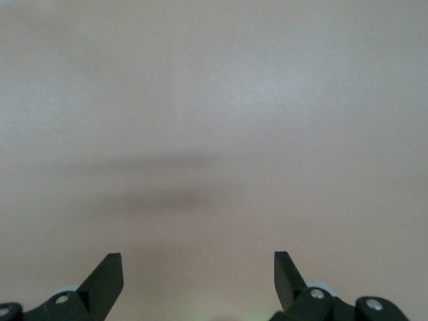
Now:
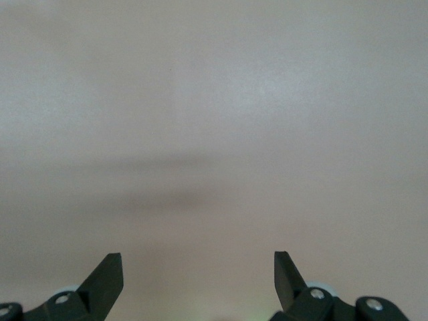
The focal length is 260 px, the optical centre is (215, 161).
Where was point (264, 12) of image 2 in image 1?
[264, 11]
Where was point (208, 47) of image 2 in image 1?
[208, 46]
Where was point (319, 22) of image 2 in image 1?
[319, 21]
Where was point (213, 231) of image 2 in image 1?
[213, 230]
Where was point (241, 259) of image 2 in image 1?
[241, 259]
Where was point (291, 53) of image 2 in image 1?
[292, 52]
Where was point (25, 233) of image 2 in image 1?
[24, 233]
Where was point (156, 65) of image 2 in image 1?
[156, 64]
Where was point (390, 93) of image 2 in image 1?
[391, 92]
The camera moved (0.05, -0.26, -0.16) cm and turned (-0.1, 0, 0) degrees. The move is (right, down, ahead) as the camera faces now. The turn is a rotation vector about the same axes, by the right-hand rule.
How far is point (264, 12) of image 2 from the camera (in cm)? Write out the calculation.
Same point in image 1: (264, 11)
Lens distortion: small
Without the rotation = (264, 11) rotated by (0.1, 0, 0) degrees = (264, 10)
Parallax in y = 10 - 12 = -2 px, too small to triangulate
Estimated depth ≈ 55.5 cm
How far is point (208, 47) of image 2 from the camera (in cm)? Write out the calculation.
Same point in image 1: (208, 46)
Lens distortion: small
Without the rotation = (208, 46) rotated by (0.1, 0, 0) degrees = (208, 45)
Parallax in y = 45 - 47 = -2 px, too small to triangulate
Estimated depth ≈ 57.2 cm
